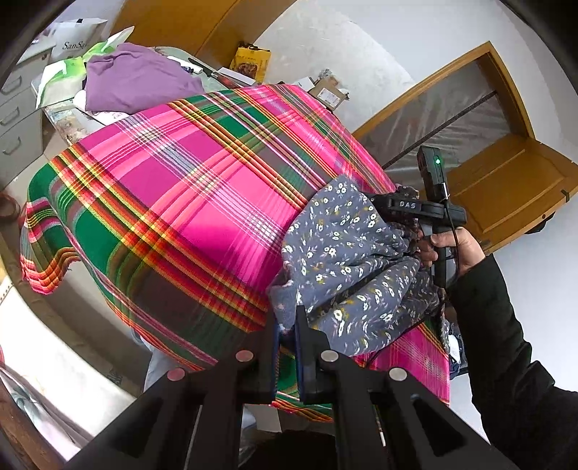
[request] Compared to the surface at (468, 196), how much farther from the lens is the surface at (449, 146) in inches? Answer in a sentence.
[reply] Depth difference is 8.3 inches.
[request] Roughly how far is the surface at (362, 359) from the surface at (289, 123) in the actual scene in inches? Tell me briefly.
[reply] About 14.7 inches apart.
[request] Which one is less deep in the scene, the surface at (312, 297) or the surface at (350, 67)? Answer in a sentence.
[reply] The closer one is the surface at (312, 297).
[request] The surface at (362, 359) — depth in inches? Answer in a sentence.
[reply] I'd say 7.9 inches.
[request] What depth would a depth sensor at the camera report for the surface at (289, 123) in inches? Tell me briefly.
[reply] Roughly 13.5 inches from the viewpoint.
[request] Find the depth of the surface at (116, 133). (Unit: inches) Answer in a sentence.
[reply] That's 4.8 inches.
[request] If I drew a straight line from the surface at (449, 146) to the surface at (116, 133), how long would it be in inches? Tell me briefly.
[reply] Roughly 83.2 inches in a straight line.
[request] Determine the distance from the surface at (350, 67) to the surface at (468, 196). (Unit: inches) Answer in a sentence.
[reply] They're about 46.5 inches apart.
